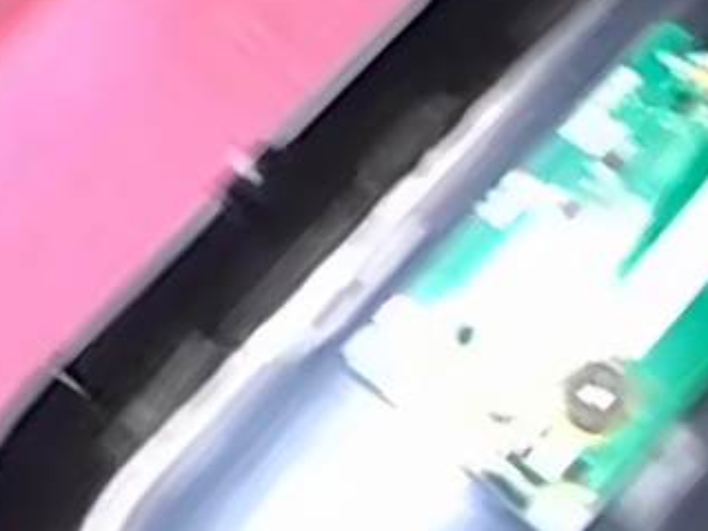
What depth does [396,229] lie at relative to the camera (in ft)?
1.15

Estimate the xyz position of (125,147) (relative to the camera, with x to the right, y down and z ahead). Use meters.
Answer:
(-0.051, -0.027, 0.367)

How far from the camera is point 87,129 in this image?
14.42 inches

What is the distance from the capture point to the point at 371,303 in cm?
34.5

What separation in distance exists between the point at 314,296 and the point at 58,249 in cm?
6.0

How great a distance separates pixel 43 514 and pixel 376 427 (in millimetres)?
70

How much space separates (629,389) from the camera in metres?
0.33

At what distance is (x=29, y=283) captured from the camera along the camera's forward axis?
0.36 m

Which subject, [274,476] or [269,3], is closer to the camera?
[274,476]

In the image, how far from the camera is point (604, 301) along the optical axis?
0.34 metres

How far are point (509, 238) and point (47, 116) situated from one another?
10.8 centimetres

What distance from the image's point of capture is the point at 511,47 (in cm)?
36.9

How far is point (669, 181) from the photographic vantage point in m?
0.35

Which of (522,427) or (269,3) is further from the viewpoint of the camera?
(269,3)

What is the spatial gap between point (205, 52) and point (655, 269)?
4.50 inches

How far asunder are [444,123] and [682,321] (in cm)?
7.1

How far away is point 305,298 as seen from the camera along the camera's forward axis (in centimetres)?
35.0

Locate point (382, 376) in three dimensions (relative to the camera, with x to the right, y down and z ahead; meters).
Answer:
(0.006, 0.024, 0.341)

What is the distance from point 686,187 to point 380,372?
0.08 m

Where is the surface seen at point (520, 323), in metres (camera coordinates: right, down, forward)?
(0.036, 0.012, 0.343)
